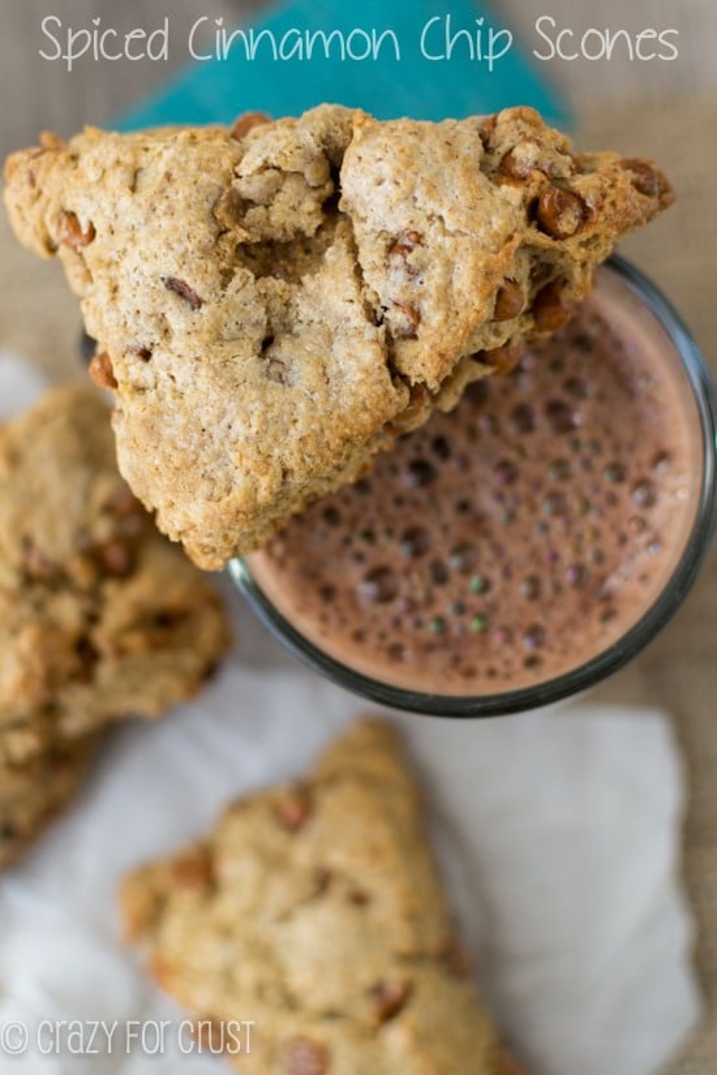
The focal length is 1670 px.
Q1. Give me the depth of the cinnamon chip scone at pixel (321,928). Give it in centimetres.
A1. 31 centimetres.

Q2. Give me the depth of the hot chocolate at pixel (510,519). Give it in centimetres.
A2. 28 centimetres.

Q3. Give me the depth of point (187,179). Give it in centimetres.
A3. 23 centimetres.

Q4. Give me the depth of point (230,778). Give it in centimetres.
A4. 34 centimetres.

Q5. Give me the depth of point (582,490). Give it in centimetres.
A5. 28 centimetres.

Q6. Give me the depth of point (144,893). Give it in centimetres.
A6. 33 centimetres.

